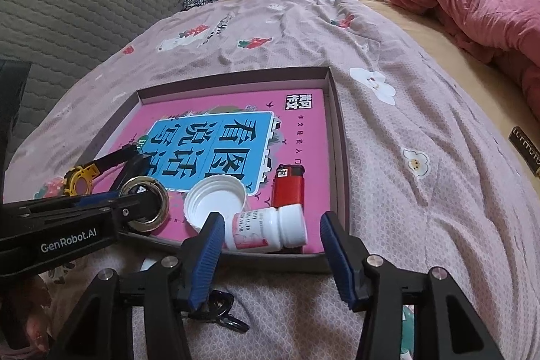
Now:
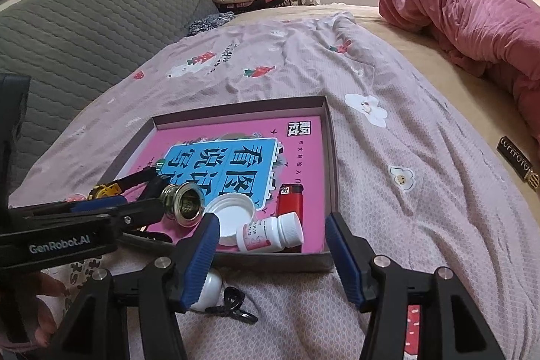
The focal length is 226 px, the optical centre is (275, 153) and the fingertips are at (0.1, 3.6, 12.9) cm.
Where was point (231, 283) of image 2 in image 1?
[217, 285]
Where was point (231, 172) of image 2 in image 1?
[220, 150]
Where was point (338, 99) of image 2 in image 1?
[342, 72]
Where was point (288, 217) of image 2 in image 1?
[290, 211]
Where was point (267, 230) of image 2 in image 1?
[265, 227]
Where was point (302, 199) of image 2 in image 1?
[303, 183]
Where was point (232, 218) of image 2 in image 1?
[219, 205]
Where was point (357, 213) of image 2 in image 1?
[368, 201]
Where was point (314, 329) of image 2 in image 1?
[316, 340]
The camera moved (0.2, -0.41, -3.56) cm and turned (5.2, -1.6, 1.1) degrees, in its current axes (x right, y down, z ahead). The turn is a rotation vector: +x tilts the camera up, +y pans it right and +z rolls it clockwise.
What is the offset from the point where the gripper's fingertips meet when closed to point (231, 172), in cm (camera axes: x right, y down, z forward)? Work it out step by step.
Match in image 1: (220, 150)
Lens distortion: small
Without the rotation = (220, 150) rotated by (-5.2, 1.6, -1.1) degrees = (227, 171)
Disparity in x = 227 - 231 = -4 px, too small to triangulate
Depth ≈ 25.7 cm
Right of the camera = (x - centre x) * depth / focal length = (231 - 275) * 25.7 / 226 = -5.0 cm
Down from the camera = (y - centre y) * depth / focal length = (172 - 153) * 25.7 / 226 = 2.2 cm
Offset = (right, down, depth) - fingertips = (-5.0, 2.2, 25.7) - (0.1, 3.6, 12.9) = (-5.1, -1.4, 12.8) cm
Between the fingers? no
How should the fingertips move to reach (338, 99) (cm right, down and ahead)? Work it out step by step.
Match in image 1: (342, 72)
Lens distortion: small
Without the rotation = (342, 72) rotated by (-5.2, 1.6, -1.1) degrees = (346, 93)
Disparity in x = 346 - 338 = 8 px, too small to triangulate
Depth ≈ 32.6 cm
Right of the camera ≈ 9.5 cm
Down from the camera ≈ -8.1 cm
Offset = (right, down, depth) - fingertips = (9.5, -8.1, 32.6) - (0.1, 3.6, 12.9) = (9.4, -11.7, 19.7) cm
Between the fingers? no
